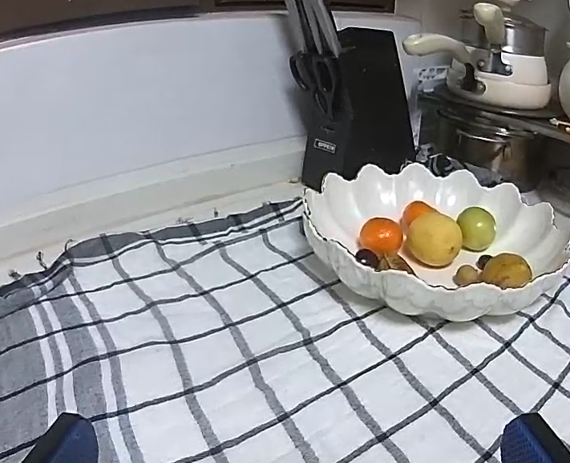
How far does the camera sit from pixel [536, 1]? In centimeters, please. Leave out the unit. 74.0
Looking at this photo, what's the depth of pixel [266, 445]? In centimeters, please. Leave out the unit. 30.7
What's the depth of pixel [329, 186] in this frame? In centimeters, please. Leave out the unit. 56.0
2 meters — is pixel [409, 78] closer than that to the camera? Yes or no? yes
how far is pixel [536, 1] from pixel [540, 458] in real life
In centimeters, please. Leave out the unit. 90.2
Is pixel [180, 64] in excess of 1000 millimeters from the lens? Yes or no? no
